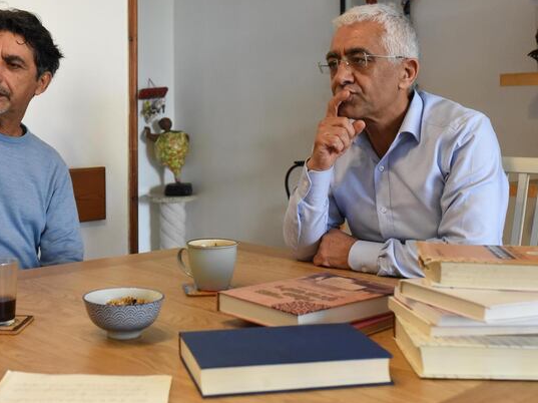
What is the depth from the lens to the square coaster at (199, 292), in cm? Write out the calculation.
Opposite edges: (183, 290), (217, 291)
Actual size across the line of sight ≈ 6.3 cm
Apparent size = sqrt((217 - 183)^2 + (291 - 290)^2) = 34 px
Focal length ≈ 690 px
Distance from the camera = focal length * actual size / apparent size = 690 * 6.3 / 34 = 127.9 cm
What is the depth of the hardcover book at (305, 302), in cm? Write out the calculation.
Opposite edges: (217, 299), (393, 291)
Actual size across the line of sight ≈ 26.4 cm
Apparent size = sqrt((393 - 217)^2 + (299 - 291)^2) = 176 px
Distance from the camera = focal length * actual size / apparent size = 690 * 26.4 / 176 = 103.5 cm
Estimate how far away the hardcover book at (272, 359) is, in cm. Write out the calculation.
Opposite edges: (184, 365), (389, 351)
Actual size across the line of sight ≈ 23.7 cm
Apparent size = sqrt((389 - 184)^2 + (365 - 351)^2) = 205 px
Distance from the camera = focal length * actual size / apparent size = 690 * 23.7 / 205 = 79.8 cm
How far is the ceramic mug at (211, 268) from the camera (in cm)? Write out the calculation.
Opposite edges: (177, 257), (237, 257)
Actual size across the line of sight ≈ 10.7 cm
Apparent size = 237 - 177 = 60 px
Distance from the camera = focal length * actual size / apparent size = 690 * 10.7 / 60 = 123.0 cm
